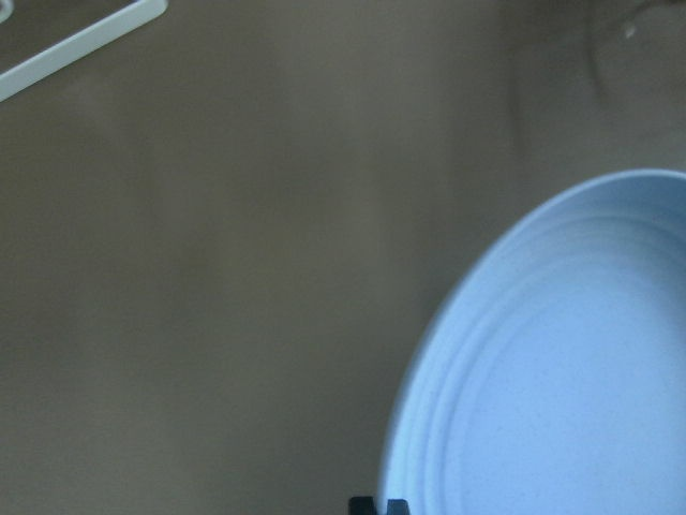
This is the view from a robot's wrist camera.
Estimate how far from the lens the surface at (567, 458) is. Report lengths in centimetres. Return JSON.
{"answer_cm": 20.2}
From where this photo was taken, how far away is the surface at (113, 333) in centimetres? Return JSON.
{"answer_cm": 21.4}
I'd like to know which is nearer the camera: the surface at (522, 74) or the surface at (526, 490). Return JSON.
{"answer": "surface at (526, 490)"}
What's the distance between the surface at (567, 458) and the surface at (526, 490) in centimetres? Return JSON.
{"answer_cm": 2.3}
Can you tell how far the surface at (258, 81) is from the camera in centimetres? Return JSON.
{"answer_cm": 22.5}
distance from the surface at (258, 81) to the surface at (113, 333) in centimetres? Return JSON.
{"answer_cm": 12.8}
